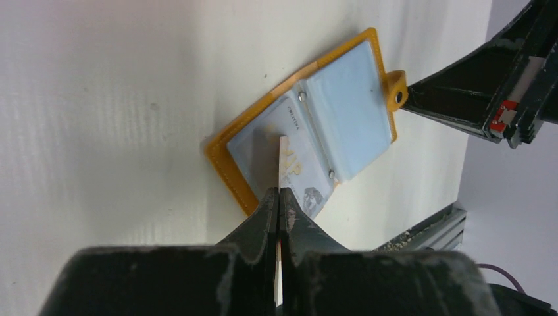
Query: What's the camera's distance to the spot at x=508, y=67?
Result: approx. 20 cm
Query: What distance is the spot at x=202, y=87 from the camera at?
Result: approx. 15 cm
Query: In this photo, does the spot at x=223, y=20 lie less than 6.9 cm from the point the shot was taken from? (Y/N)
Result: N
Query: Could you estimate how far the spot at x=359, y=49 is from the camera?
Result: approx. 20 cm
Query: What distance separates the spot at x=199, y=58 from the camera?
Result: approx. 14 cm
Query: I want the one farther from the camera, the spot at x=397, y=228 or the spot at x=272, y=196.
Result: the spot at x=397, y=228
